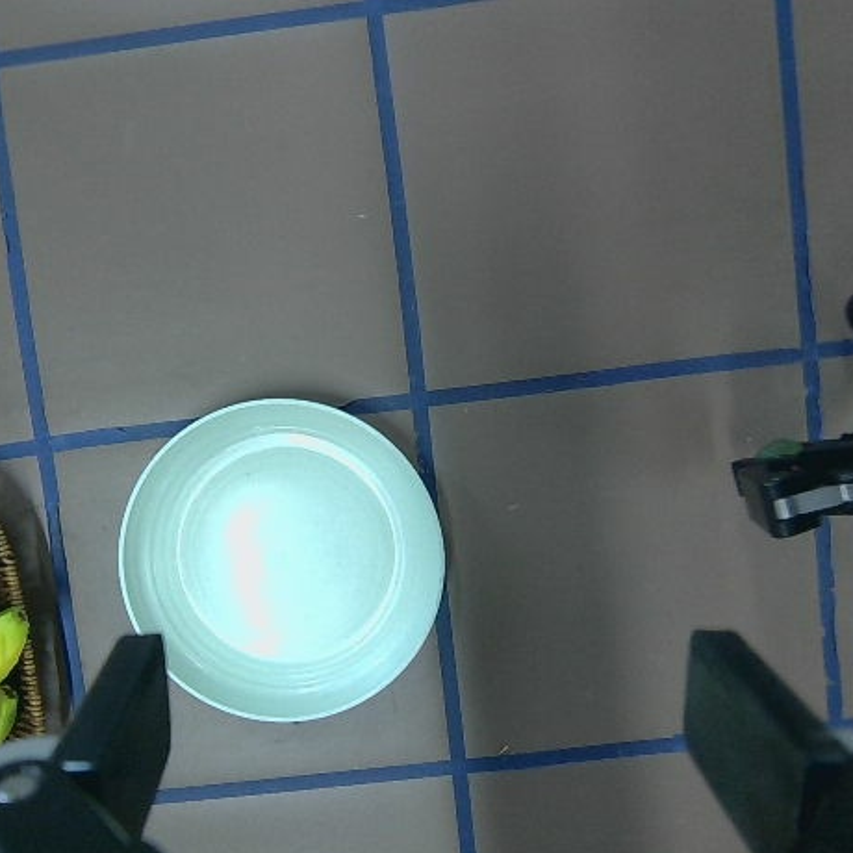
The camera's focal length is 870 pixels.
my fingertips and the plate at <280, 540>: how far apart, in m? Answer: 0.38 m
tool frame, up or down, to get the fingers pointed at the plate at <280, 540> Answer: down
